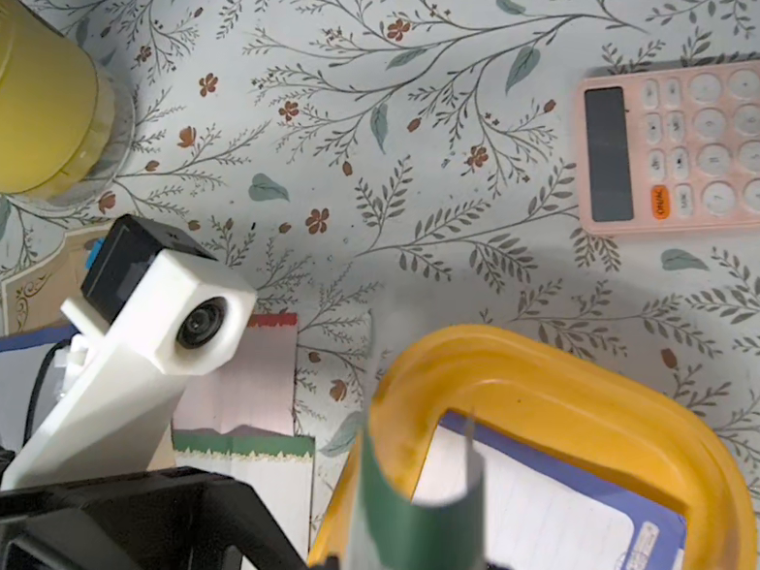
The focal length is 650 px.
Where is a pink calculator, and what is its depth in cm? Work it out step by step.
Location: (709, 147)
Edges: (717, 65), (731, 227)
Apparent size = sqrt((731 - 717)**2 + (227 - 65)**2) = 163 px
True size ~ 8.5 cm
Distance from the camera = focal length * true size / apparent size = 650 * 8.5 / 163 = 33.9 cm
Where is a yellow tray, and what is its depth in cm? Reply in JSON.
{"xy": [548, 397], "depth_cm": 33.5}
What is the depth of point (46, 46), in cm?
40.4
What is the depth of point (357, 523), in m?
0.078
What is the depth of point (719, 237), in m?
0.341
